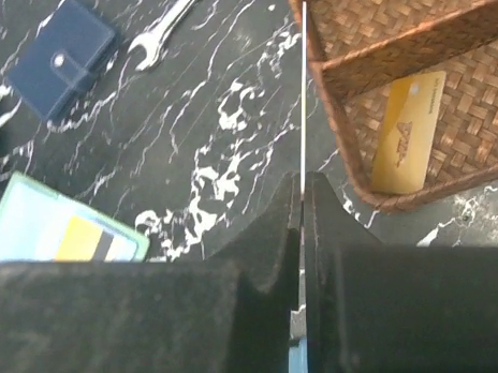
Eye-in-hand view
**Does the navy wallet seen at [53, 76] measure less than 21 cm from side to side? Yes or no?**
Yes

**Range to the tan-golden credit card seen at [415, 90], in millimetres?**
328 mm

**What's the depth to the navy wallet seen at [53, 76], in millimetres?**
419 mm

